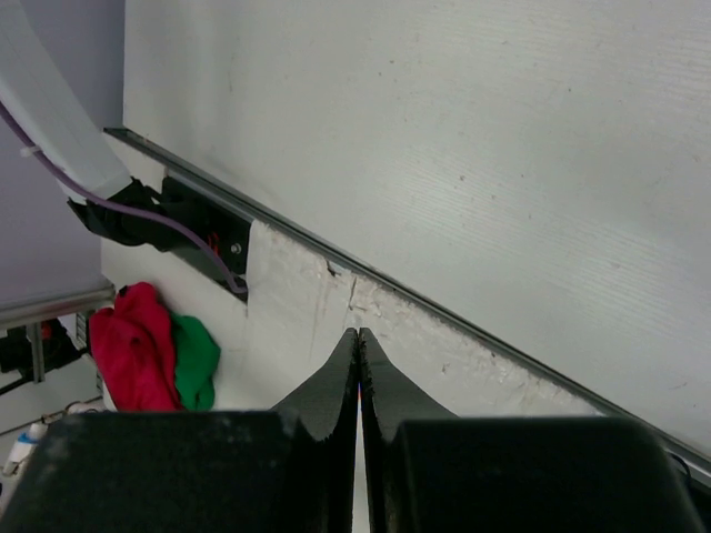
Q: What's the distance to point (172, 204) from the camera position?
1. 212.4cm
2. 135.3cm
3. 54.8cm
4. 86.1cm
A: 3. 54.8cm
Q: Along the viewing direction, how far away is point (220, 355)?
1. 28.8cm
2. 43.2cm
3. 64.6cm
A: 3. 64.6cm
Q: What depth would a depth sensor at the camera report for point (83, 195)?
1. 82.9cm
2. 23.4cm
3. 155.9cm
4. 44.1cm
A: 4. 44.1cm
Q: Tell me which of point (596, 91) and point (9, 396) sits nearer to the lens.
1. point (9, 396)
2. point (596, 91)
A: 2. point (596, 91)
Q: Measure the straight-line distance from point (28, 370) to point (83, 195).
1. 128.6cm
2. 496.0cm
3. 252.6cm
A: 1. 128.6cm
